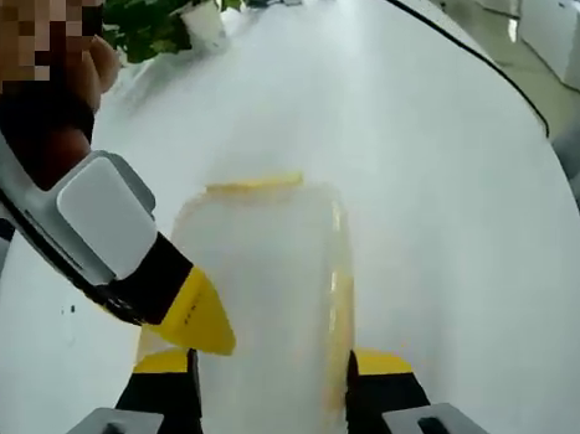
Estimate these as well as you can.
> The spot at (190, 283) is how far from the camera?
roughly 0.081 meters
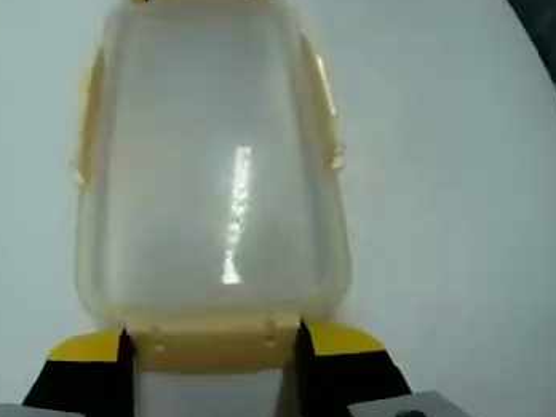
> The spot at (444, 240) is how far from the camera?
roughly 0.156 meters
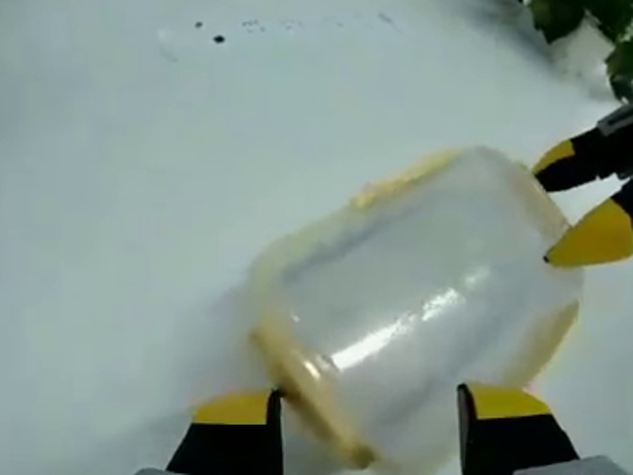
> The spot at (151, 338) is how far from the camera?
roughly 0.174 meters
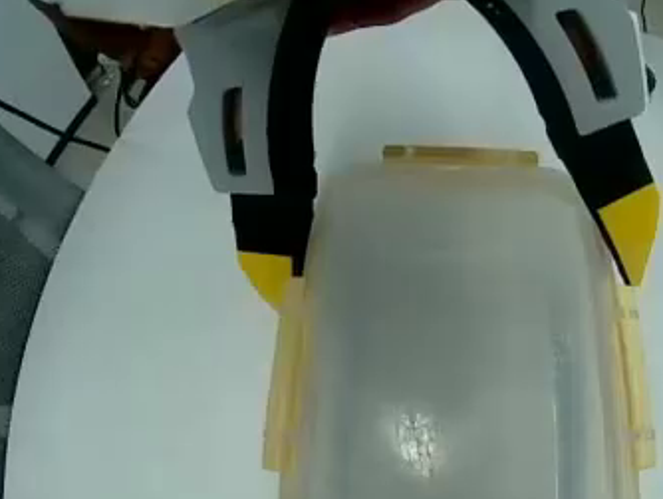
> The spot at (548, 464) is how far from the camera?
roughly 0.125 meters
